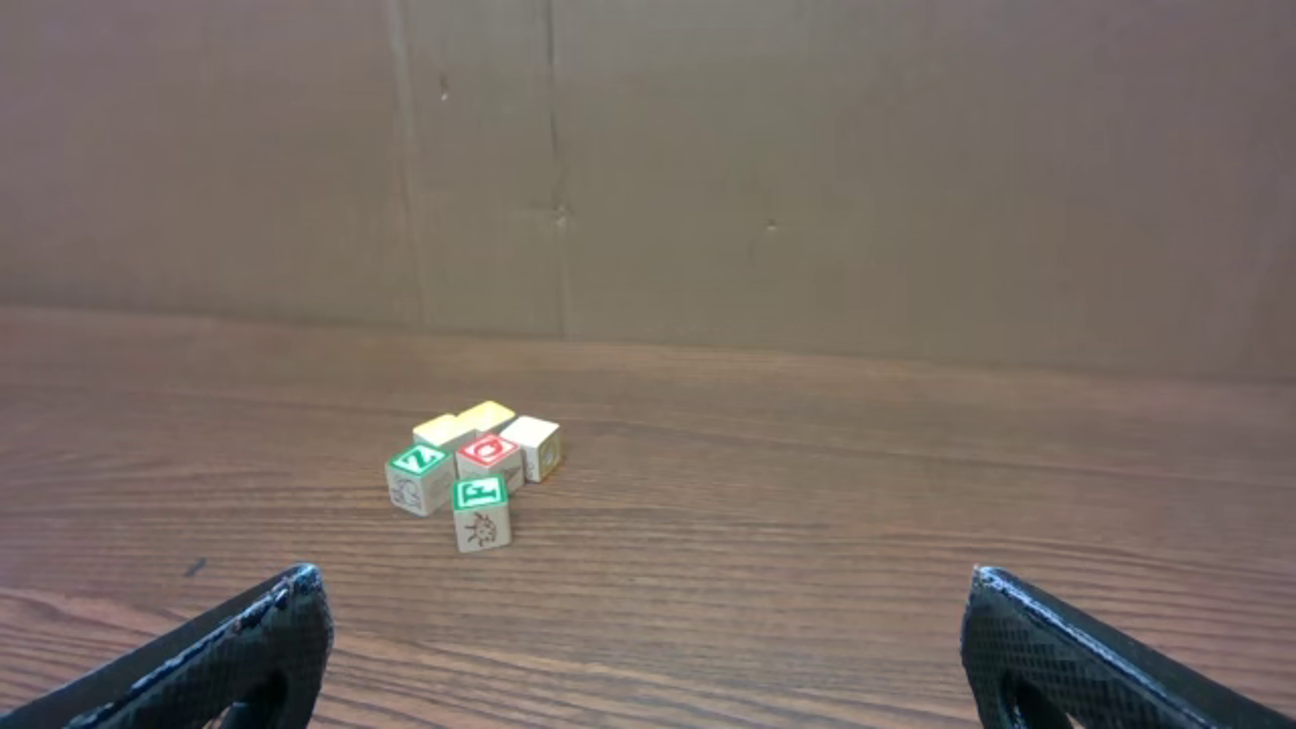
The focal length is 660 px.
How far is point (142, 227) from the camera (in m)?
0.687
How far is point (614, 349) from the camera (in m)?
0.629
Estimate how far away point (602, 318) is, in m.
0.636
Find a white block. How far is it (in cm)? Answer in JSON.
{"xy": [420, 468], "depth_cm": 39.5}
